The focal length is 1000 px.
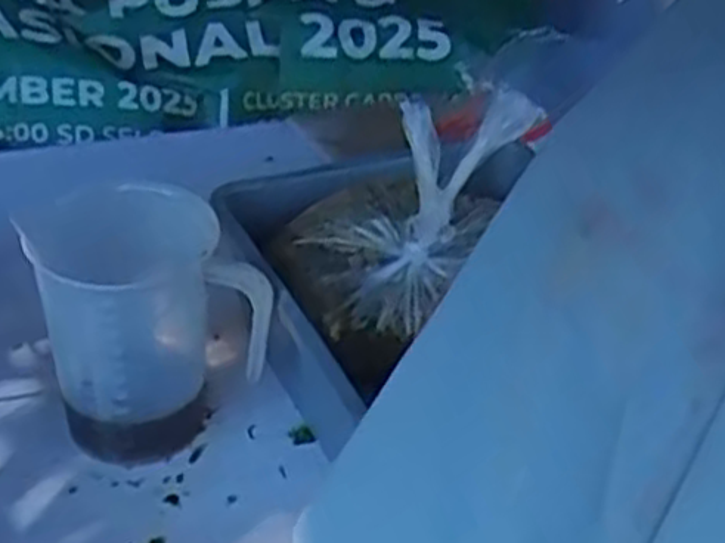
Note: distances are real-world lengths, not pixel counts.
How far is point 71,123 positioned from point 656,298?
99.4 centimetres

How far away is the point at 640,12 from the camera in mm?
930

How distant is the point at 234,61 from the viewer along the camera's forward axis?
1.238m

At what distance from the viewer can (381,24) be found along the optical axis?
1.291 metres

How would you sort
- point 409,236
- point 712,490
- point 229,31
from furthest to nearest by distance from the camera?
point 229,31
point 409,236
point 712,490

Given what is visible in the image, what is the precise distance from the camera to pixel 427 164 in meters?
0.661

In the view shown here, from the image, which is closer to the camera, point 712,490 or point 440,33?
point 712,490

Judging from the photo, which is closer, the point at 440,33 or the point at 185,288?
the point at 185,288

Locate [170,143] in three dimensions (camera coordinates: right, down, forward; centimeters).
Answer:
(-19.8, -13.2, 101.9)

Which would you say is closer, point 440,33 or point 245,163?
point 245,163

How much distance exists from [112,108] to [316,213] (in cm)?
51.6

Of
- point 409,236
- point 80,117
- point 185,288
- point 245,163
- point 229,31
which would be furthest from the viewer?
point 229,31

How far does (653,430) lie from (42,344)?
575 mm

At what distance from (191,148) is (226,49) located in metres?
0.283

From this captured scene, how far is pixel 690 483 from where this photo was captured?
0.759ft

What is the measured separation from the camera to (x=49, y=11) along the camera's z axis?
3.887 ft

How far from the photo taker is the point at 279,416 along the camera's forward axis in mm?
681

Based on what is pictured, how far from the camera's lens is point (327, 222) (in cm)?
71.4

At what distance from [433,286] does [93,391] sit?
240 millimetres

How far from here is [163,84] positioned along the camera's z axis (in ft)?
3.913

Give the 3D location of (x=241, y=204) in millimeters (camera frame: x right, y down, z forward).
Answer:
(-87, -48, 711)

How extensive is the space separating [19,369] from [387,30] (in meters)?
0.756

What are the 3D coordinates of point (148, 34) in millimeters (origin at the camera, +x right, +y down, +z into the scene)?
(-264, -293, 1219)
